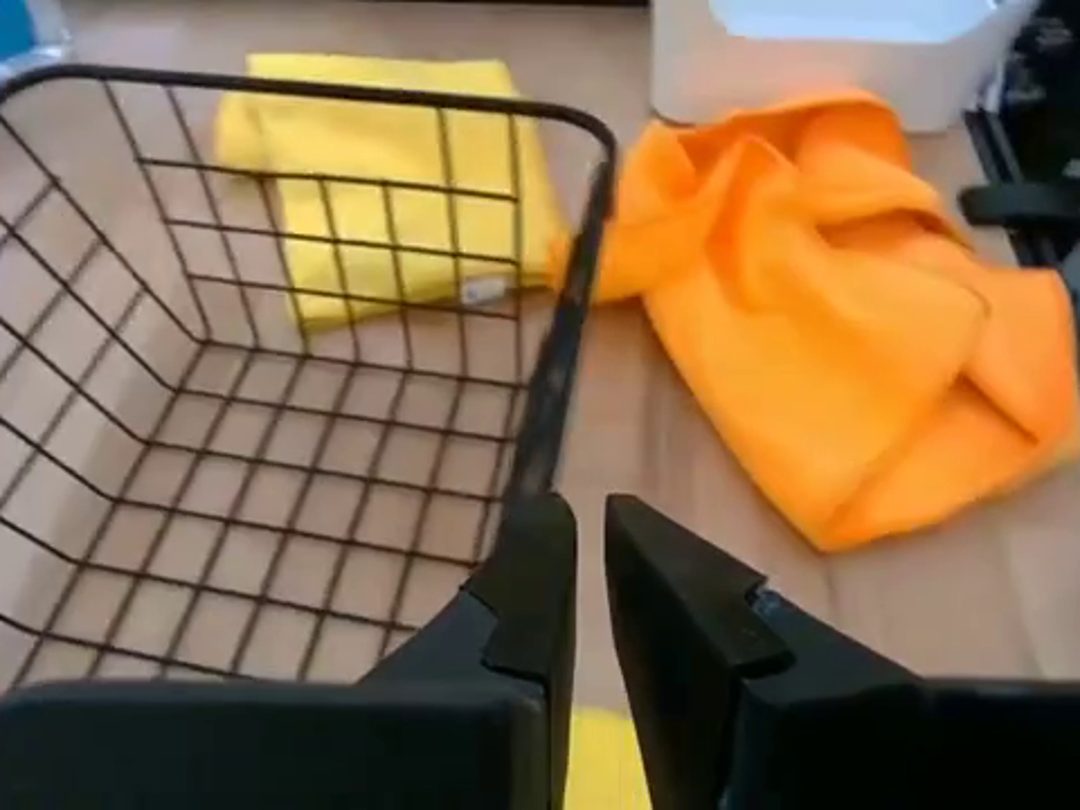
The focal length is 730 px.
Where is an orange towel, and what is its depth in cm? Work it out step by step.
Pixel: (874, 352)
Edges: (690, 128), (1003, 491)
Span in the image = √((1003 − 690)² + (491 − 128)²) = 479 px
Real span ≈ 21.4 cm
Depth = focal length × real span / span in the image = 730 × 21.4 / 479 = 32.6 cm
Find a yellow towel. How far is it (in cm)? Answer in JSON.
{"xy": [282, 133], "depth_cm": 39.9}
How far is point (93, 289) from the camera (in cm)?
38.7
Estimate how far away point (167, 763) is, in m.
0.036
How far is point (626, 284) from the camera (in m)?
0.335
